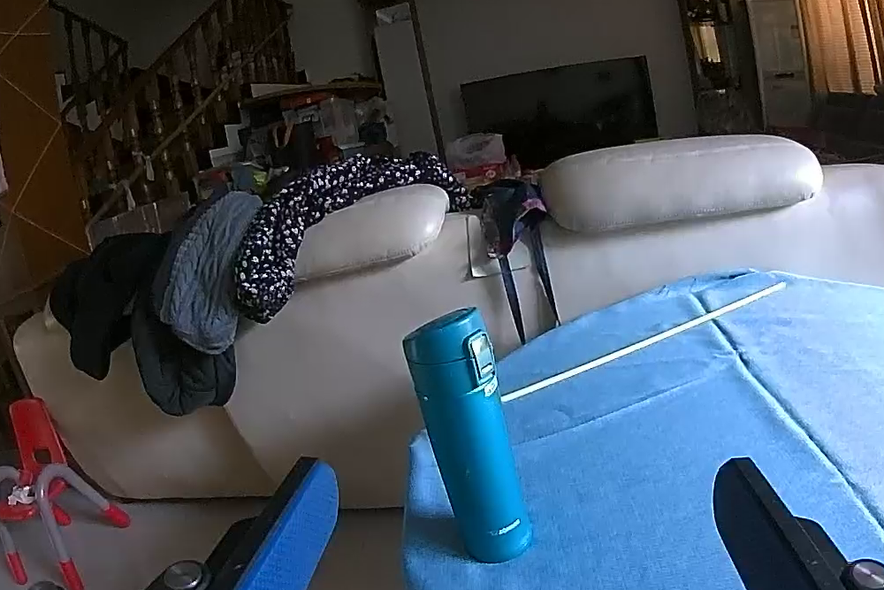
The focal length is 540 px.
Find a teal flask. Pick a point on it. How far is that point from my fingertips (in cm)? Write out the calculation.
Where the fingertips would meet: at (518, 459), depth ≈ 13.1 cm
Teal flask: at (470, 432), depth ≈ 38.2 cm
Ahead = object depth - fingertip depth = 38.2 - 13.1 = 25.1 cm
Right of the fingertips ≈ -3.5 cm
Down from the fingertips ≈ 4.7 cm
Distance = √(ahead² + right² + down²) = √(25.1² + (-3.5)² + 4.7²) = 25.8 cm
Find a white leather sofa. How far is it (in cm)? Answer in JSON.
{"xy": [612, 259], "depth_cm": 93.3}
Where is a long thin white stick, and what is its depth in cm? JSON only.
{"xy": [643, 339], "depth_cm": 78.1}
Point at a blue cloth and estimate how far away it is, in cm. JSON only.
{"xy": [833, 463], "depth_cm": 45.9}
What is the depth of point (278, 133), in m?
2.809
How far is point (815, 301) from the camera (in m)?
0.791
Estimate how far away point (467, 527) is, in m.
0.422
